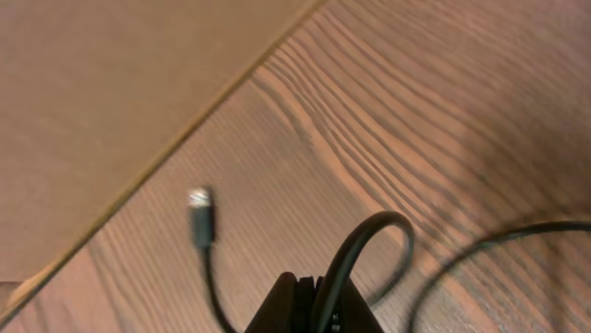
[request] Depth to the spot at pixel 231,332, please.
A: 0.173 meters
B: 0.243 meters
[reply] B
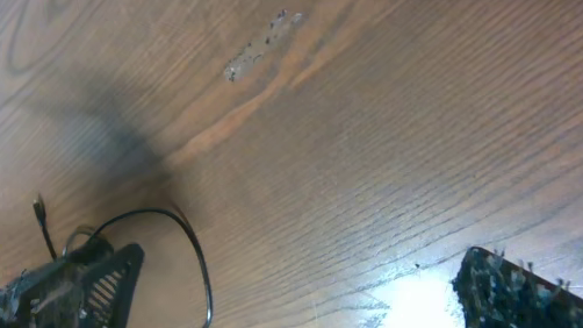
[request] Depth to the spot at pixel 570,273, please.
A: 0.129 meters
B: 0.874 meters
C: 0.244 meters
D: 0.461 meters
[reply] C
